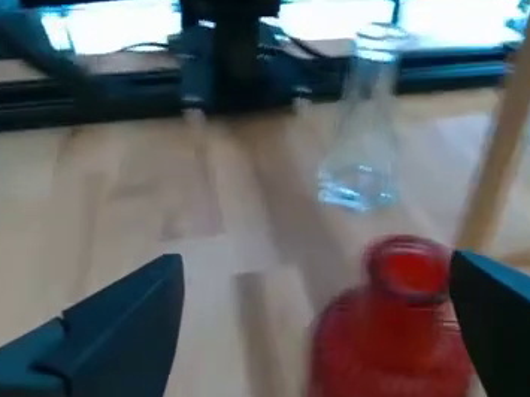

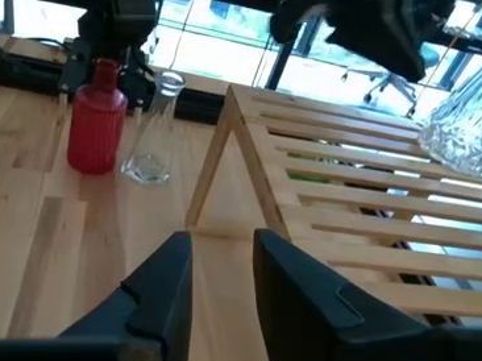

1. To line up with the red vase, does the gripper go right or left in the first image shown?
right
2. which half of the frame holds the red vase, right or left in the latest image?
left
